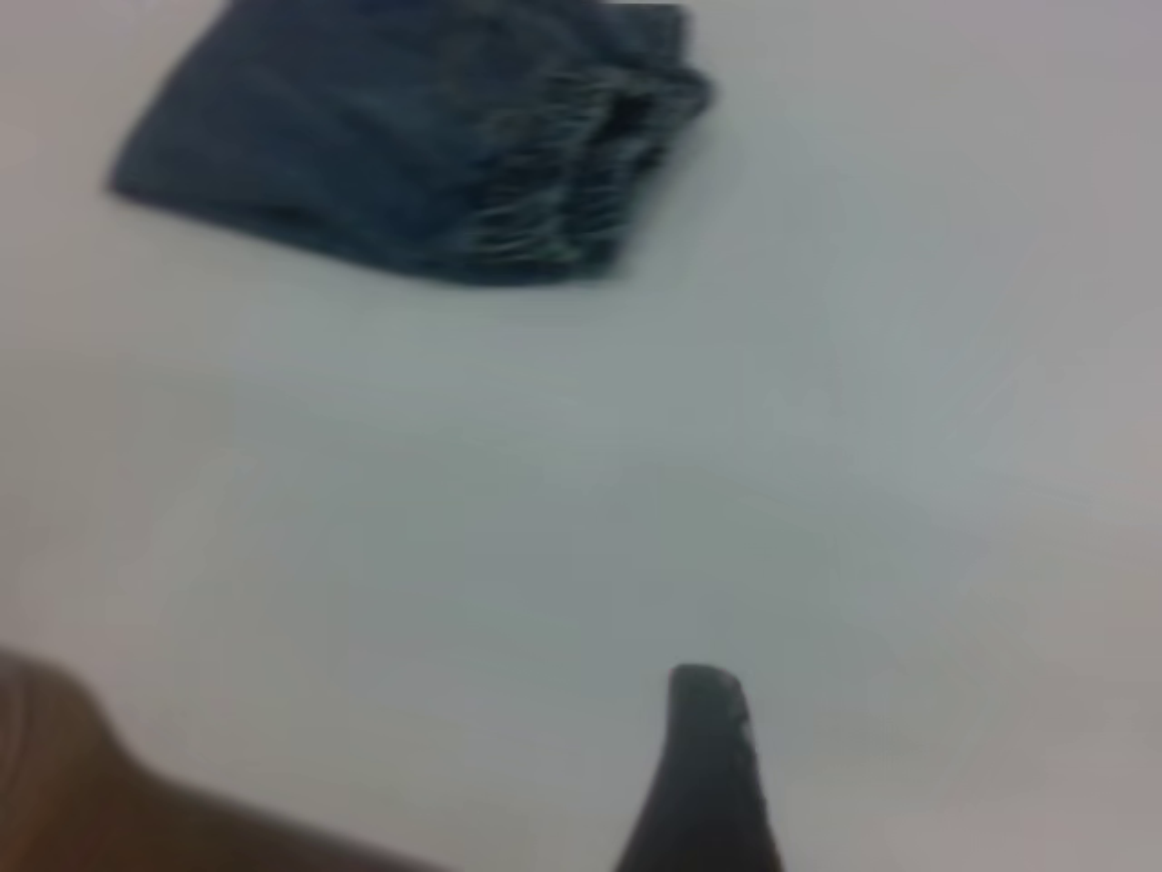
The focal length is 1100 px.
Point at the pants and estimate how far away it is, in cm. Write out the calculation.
Pixel: (420, 137)
Opposite edges: (126, 143), (678, 143)
Size in pixels = 678 - 126 = 552 px
Actual size ≈ 27.8 cm
Depth = focal length × actual size / size in pixels = 1100 × 27.8 / 552 = 55.4 cm
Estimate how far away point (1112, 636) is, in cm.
43.9
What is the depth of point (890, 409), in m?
0.497
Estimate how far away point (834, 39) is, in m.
0.640
